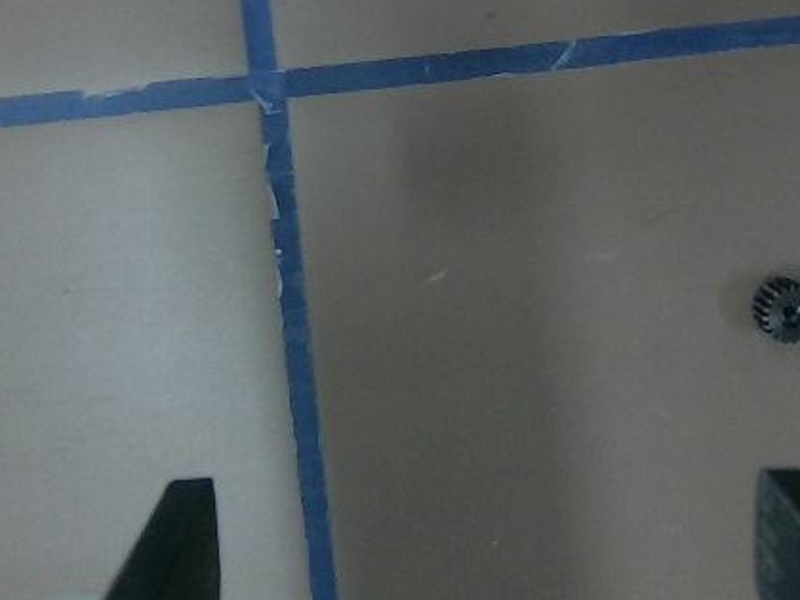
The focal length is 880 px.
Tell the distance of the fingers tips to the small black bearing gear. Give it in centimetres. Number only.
19.8
